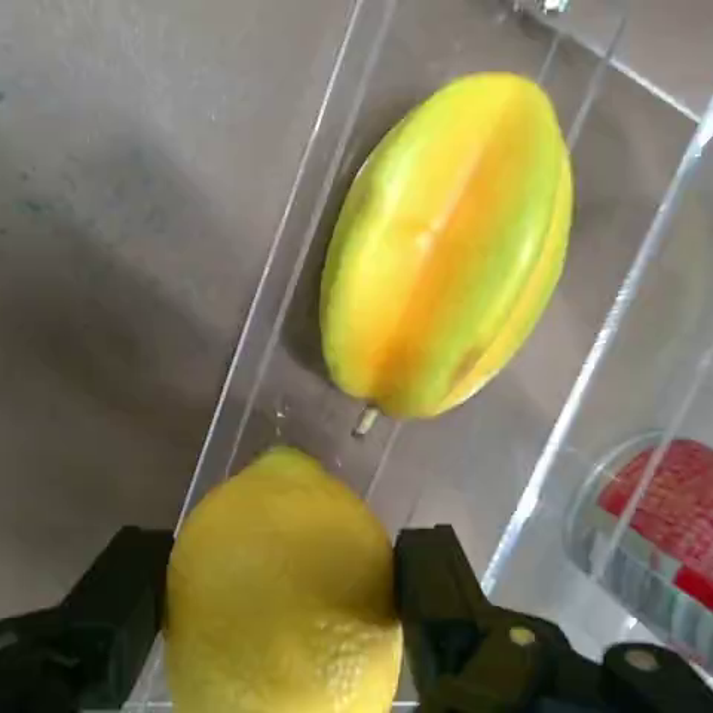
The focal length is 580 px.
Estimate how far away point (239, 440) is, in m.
0.212
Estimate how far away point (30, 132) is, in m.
0.160
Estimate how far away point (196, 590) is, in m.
0.121
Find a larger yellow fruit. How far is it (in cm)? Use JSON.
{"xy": [447, 247], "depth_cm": 15.2}
